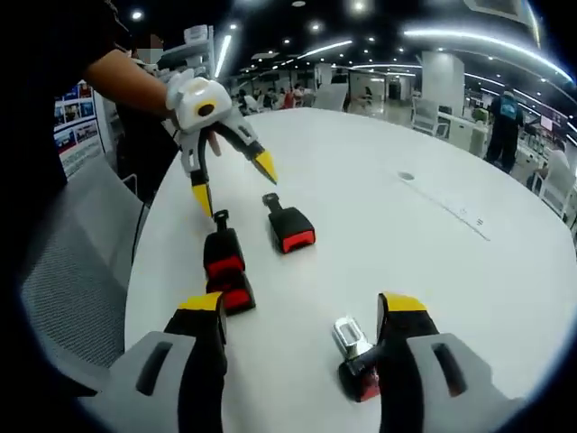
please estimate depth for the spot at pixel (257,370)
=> 13.3 centimetres
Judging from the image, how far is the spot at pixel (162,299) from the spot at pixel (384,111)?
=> 557.8 centimetres
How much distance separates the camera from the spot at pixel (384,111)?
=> 418.2 centimetres
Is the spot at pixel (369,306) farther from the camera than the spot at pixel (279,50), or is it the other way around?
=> the spot at pixel (279,50)
